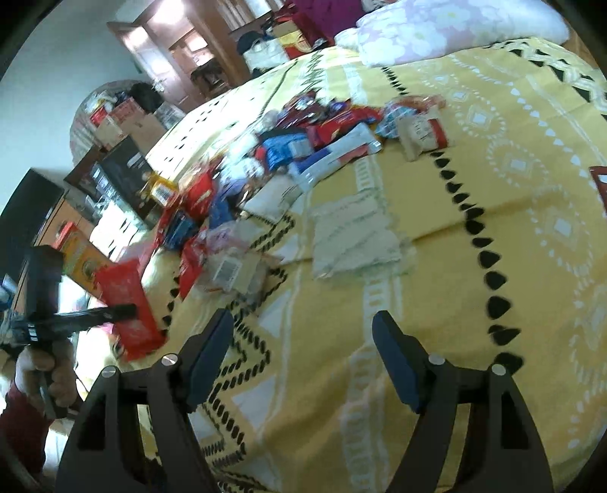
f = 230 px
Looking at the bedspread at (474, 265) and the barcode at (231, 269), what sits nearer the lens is the bedspread.
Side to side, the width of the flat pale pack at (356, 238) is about 6.4 cm.
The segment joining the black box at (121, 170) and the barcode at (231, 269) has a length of 34.5 cm.
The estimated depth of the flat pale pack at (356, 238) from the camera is 18.0 cm.
